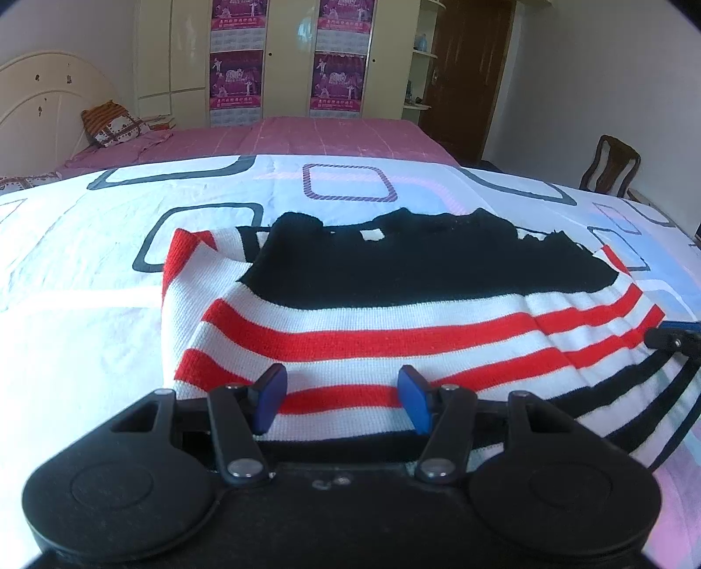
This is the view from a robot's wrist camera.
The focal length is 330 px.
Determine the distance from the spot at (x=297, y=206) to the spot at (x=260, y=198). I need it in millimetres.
44mm
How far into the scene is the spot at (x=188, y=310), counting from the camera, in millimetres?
175mm
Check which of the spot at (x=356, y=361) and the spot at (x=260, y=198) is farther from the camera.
the spot at (x=260, y=198)
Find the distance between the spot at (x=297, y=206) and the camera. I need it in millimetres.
319mm
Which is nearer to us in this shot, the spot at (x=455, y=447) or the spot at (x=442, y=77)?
the spot at (x=455, y=447)
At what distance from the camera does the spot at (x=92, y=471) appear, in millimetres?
46mm
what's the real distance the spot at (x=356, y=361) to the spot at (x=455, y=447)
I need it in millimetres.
97mm
